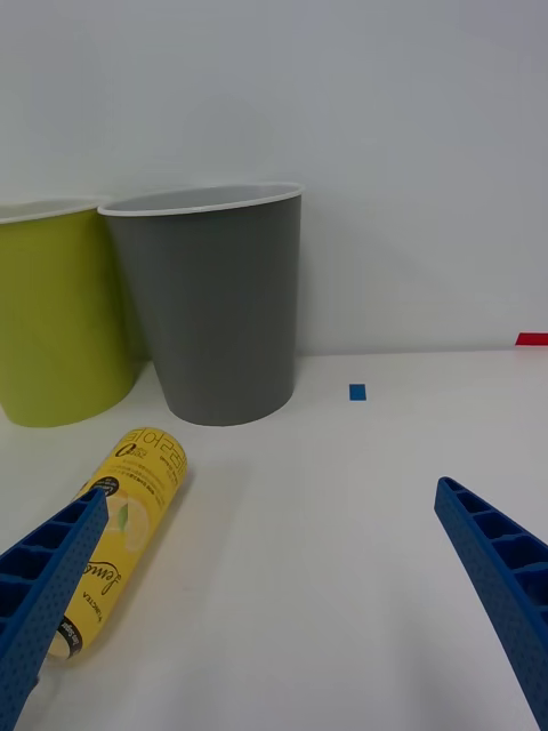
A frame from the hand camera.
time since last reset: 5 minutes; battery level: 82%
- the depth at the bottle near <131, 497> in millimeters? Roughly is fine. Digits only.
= 319
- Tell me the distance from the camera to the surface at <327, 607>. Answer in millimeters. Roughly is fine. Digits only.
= 294
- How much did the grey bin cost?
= I can't tell its price from the photo.
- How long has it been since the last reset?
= It has been 5 minutes since the last reset.
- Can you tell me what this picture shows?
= A yellow cylindrical container with a lemon design lies on a white surface near a green bin and a grey bin, with blue gripper fingers at the sides.
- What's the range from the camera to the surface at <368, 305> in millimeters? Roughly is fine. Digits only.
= 603
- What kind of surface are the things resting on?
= A plain white surface
